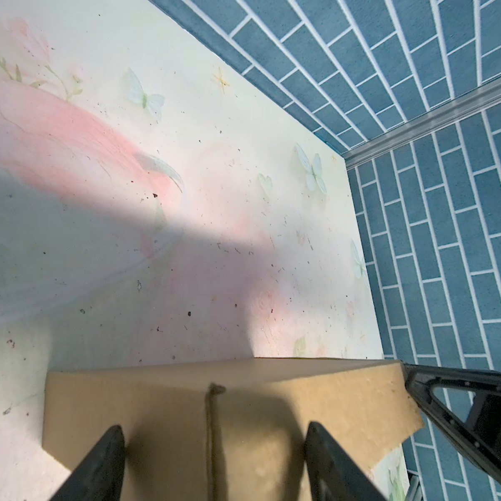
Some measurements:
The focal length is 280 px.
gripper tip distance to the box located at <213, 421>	3 cm
